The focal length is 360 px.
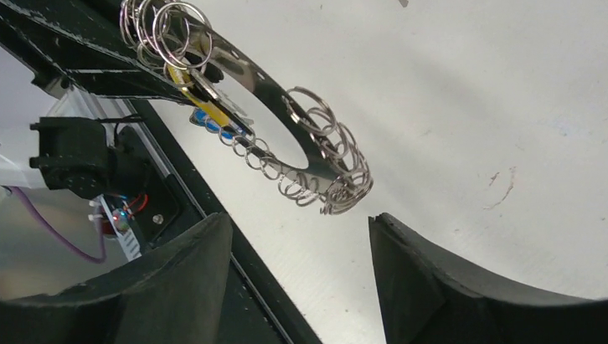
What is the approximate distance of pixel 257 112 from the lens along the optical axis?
1.567ft

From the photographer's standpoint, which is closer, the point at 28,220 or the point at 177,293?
the point at 177,293

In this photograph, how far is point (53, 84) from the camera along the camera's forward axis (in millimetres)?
220

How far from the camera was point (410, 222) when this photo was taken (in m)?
0.358

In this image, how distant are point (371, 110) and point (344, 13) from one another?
14.2cm

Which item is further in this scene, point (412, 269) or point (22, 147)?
point (22, 147)

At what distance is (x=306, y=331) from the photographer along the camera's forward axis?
374 mm

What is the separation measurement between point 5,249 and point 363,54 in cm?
71.3

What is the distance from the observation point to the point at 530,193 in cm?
32.0

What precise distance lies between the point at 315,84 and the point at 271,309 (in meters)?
0.271

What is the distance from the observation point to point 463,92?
1.211ft

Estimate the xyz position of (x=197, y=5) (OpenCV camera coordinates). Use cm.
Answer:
(-17.4, -27.2, 59.0)

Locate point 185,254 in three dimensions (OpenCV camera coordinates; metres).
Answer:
(-0.032, 0.022, 0.096)

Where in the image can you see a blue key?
[214,126]

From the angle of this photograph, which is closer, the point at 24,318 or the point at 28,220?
the point at 24,318

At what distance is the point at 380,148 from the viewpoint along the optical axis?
39.2 centimetres

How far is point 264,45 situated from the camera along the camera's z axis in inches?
19.82

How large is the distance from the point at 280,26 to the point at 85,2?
0.348 meters
